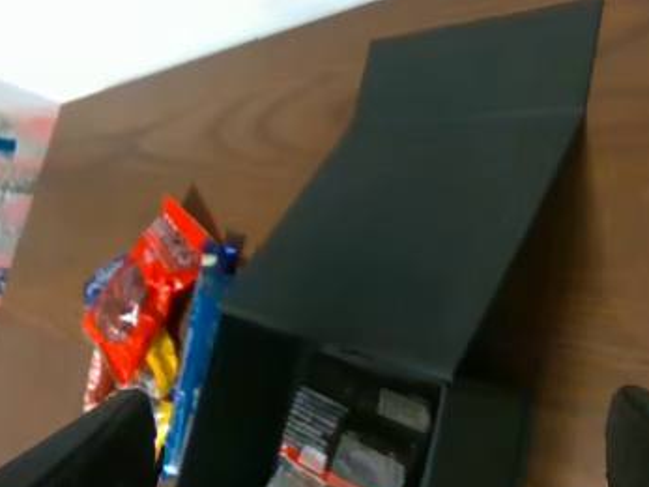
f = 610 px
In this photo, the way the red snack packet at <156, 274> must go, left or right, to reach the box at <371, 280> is right.
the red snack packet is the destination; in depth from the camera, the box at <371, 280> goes farther
